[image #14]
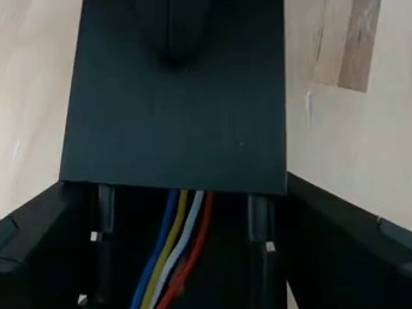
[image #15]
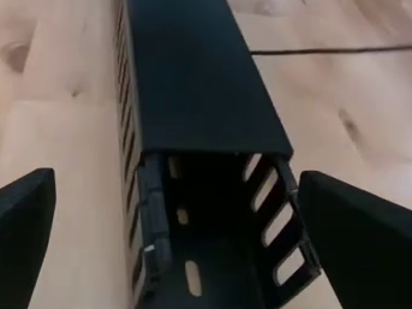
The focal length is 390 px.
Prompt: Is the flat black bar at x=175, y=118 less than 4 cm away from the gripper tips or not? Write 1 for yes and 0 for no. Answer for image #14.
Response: 1

